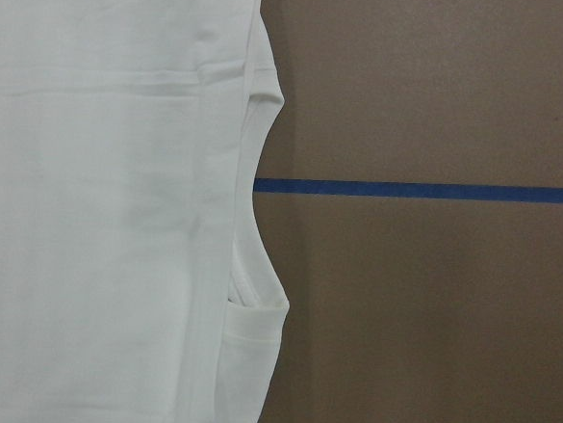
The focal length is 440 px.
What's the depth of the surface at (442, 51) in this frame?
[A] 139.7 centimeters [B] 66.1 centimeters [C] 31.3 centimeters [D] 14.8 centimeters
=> [C] 31.3 centimeters
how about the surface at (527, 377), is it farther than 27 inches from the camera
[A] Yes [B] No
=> [B] No
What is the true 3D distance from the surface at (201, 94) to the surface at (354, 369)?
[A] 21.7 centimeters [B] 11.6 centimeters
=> [A] 21.7 centimeters
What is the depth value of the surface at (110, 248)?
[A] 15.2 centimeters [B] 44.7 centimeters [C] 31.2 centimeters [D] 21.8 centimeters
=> [C] 31.2 centimeters
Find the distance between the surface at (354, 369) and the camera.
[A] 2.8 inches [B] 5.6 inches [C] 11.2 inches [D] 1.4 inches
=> [C] 11.2 inches
